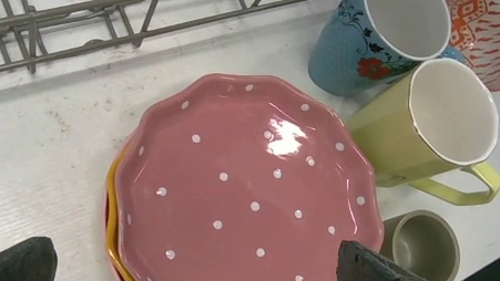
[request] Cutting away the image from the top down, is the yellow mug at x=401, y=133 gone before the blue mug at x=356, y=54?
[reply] No.
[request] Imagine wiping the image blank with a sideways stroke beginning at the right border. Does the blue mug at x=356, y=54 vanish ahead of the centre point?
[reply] Yes.
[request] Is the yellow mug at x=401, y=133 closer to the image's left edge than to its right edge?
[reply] No.
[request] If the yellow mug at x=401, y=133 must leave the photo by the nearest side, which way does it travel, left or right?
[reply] Right.
